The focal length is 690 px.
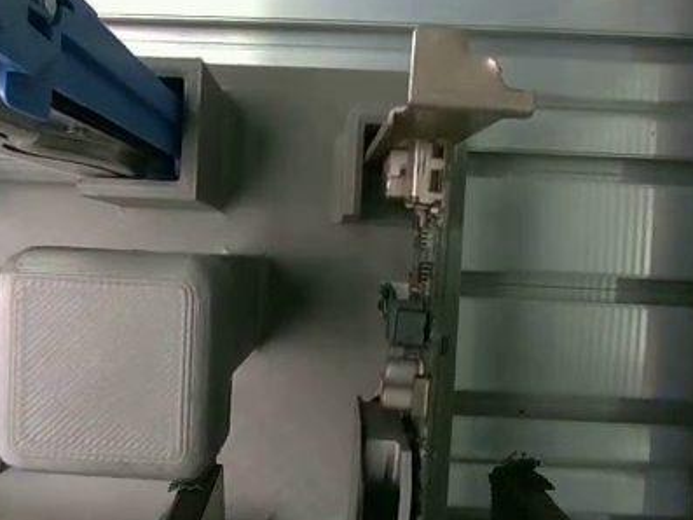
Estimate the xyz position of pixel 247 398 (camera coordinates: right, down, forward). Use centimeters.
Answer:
(-3.3, 4.6, 22.4)

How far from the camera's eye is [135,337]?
83mm

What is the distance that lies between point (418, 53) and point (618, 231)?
0.15m

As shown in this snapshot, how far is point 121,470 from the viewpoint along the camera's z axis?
3.32 inches

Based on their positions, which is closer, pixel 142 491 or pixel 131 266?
pixel 131 266

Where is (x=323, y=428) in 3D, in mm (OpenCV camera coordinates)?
(-8, 55, 225)

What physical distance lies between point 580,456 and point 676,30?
14.2 cm

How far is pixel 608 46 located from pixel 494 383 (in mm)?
116

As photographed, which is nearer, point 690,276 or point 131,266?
point 131,266

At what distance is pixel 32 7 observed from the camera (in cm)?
9.5

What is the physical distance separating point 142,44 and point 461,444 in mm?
171

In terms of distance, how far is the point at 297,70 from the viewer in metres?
0.22

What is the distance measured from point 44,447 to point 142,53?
176 mm

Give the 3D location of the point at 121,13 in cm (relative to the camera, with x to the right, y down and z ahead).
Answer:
(-7.6, -8.3, 22.9)

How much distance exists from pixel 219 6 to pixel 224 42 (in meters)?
0.01

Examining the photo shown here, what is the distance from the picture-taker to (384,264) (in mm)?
224

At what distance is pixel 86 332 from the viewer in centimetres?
8.3

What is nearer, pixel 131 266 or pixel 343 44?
pixel 131 266

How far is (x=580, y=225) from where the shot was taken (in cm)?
22.8

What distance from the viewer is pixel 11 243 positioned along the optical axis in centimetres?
22.2

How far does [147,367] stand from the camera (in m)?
0.08
